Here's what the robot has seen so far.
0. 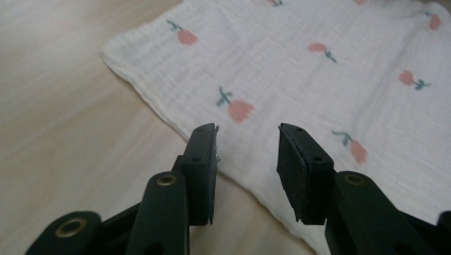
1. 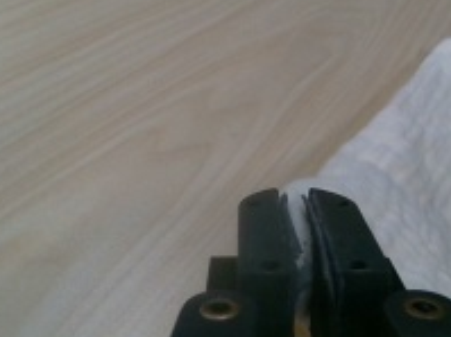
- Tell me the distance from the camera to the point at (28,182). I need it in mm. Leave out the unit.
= 188
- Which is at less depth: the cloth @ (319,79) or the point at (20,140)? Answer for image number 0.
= point at (20,140)
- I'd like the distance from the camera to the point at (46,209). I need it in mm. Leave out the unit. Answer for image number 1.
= 182
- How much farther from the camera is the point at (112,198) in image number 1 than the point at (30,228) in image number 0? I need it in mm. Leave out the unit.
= 84
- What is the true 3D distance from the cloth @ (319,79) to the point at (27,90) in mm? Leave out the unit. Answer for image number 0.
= 198
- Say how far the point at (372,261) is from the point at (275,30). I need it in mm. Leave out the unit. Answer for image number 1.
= 237
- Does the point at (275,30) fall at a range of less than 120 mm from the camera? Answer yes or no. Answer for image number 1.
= no
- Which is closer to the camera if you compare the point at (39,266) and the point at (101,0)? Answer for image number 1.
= point at (39,266)
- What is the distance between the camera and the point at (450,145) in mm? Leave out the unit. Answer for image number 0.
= 170
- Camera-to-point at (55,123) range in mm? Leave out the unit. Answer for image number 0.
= 132
